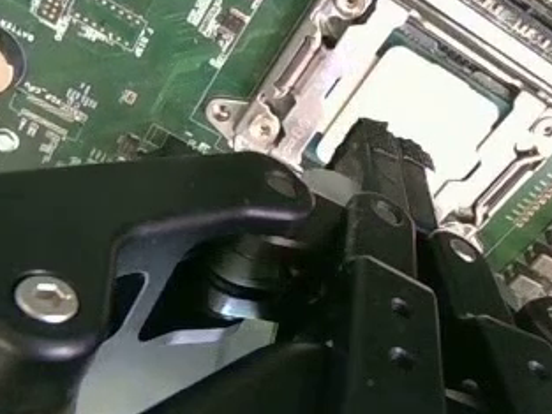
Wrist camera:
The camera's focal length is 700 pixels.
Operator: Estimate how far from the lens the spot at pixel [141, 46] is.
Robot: 20.2 cm
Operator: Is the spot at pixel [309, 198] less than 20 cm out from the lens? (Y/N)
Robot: Y
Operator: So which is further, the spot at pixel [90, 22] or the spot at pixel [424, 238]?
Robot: the spot at pixel [90, 22]
